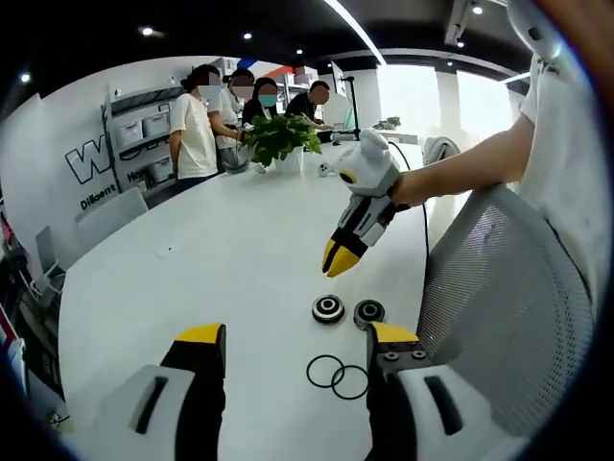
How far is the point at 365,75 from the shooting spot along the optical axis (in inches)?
162.31

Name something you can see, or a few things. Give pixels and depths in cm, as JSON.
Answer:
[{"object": "potted plant", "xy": [277, 134], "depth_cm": 79.7}, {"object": "wheels", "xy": [328, 308], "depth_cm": 25.6}]

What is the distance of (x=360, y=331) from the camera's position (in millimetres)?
238

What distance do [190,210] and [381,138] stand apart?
73.7 centimetres

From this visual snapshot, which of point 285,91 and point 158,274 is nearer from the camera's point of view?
point 158,274

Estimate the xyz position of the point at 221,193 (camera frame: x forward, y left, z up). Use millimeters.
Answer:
(836, 364, 180)

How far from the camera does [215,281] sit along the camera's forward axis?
1.158ft

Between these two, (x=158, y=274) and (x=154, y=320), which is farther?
(x=158, y=274)

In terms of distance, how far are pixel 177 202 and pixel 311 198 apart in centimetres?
68.9

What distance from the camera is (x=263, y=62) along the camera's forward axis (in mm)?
3020

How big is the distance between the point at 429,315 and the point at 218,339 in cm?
30.8

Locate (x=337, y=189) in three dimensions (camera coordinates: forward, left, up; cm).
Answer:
(67.8, -11.6, 15.3)

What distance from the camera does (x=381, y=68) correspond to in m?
3.778

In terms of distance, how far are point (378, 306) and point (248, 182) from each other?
82.7 centimetres

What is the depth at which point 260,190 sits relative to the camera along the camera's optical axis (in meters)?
0.784

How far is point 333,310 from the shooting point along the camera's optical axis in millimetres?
255

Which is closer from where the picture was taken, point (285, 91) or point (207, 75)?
point (207, 75)

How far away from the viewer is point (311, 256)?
0.387 metres
